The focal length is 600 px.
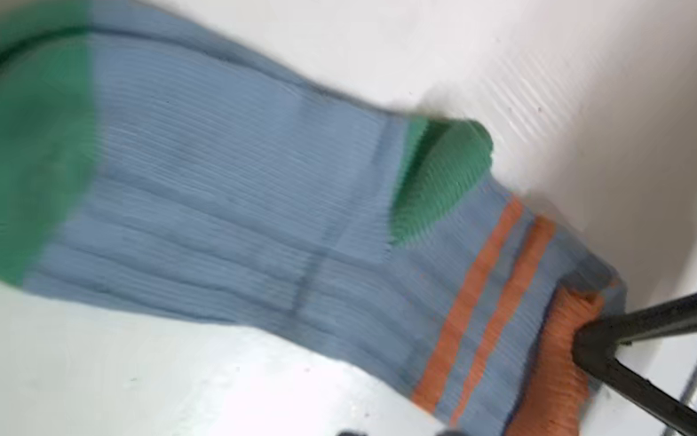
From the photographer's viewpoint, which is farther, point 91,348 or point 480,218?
point 480,218

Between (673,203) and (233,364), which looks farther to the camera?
(673,203)

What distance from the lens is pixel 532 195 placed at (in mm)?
271

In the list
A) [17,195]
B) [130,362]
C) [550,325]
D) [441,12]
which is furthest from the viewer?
[550,325]

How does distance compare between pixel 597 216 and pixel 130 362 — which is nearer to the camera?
pixel 130 362

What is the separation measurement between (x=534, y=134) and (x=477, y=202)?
0.045 m

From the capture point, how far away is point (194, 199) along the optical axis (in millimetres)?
213

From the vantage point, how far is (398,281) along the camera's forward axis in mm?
245

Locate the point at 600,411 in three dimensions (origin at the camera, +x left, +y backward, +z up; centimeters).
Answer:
(-12.9, -30.6, -9.0)

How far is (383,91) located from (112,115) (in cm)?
9.9

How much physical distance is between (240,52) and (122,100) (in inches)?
1.68

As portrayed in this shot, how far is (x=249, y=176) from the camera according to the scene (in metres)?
0.219

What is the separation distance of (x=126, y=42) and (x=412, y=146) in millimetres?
112

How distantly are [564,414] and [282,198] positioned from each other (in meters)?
0.150

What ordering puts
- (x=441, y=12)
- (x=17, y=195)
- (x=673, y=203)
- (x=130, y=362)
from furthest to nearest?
(x=673, y=203) > (x=441, y=12) > (x=130, y=362) > (x=17, y=195)

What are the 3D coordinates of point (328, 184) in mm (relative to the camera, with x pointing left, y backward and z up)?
(7, -231, 13)

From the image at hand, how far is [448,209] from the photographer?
24.3 cm

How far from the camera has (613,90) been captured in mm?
283

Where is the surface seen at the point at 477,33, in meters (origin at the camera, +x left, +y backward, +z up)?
(-0.057, -0.249, 0.076)

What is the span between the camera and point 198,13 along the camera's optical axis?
0.206 metres

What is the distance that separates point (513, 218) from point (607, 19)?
0.108 metres

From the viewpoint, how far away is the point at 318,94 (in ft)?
0.734

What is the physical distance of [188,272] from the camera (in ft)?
0.712
